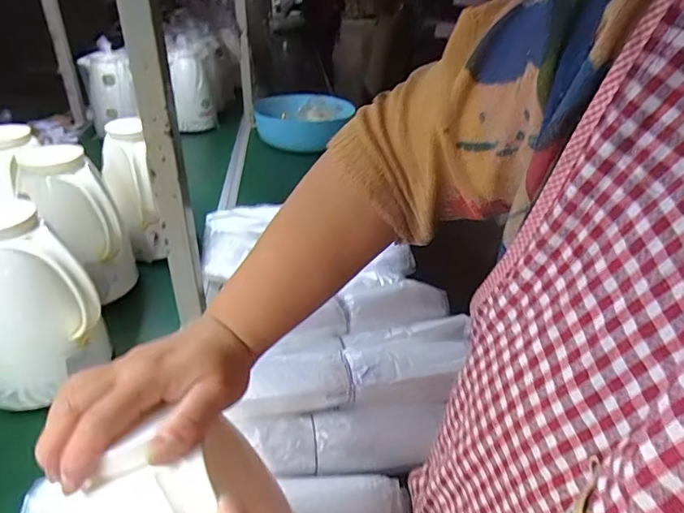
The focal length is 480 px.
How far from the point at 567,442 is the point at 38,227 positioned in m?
0.594

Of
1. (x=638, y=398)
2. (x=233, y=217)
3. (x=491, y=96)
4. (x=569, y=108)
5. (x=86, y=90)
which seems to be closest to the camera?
(x=638, y=398)

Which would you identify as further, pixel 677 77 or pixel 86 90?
pixel 86 90

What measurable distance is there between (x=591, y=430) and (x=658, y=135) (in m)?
0.124

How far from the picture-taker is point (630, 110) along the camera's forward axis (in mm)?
199

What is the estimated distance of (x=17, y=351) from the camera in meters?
0.593

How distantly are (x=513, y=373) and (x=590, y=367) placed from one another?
0.044m

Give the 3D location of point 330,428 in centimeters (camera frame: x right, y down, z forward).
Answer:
(-1.4, 20.0, 55.2)

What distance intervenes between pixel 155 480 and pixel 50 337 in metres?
0.426

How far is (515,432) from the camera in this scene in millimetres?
233

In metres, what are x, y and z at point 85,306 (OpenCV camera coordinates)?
(-0.316, 0.062, 0.585)

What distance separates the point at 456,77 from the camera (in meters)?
0.287

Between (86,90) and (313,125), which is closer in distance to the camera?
(313,125)

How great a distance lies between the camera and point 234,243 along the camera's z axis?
3.057ft

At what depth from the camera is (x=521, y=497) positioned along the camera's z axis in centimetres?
23.1

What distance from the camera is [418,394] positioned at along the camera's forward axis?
601 mm

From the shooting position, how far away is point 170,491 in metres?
0.264

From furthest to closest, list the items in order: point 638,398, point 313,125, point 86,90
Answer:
1. point 86,90
2. point 313,125
3. point 638,398

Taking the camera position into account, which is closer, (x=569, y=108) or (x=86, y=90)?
(x=569, y=108)

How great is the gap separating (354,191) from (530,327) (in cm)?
17.0

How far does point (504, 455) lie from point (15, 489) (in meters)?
0.655

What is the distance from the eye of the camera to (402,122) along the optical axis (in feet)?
1.096

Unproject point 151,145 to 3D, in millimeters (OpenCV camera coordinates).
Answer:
(-207, -120, 516)
